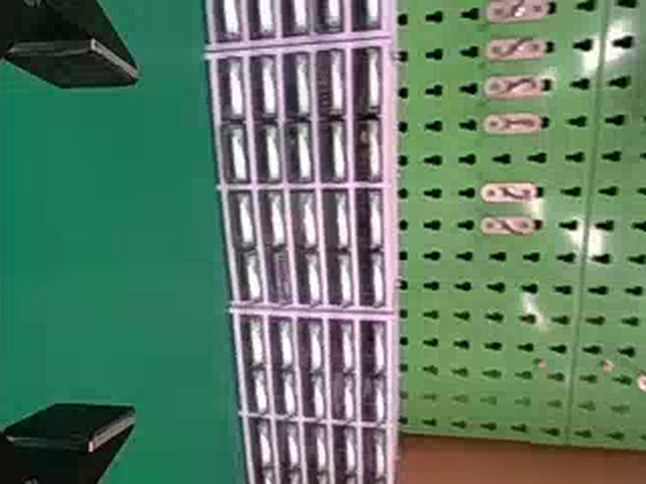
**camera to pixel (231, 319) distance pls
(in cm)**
61 centimetres.

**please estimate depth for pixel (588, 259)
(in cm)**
62 centimetres.

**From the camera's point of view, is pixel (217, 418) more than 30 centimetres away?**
Yes.

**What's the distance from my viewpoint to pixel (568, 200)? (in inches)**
24 inches.

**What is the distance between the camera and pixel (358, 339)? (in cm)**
57 centimetres.

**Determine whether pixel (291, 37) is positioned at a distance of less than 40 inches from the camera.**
Yes.

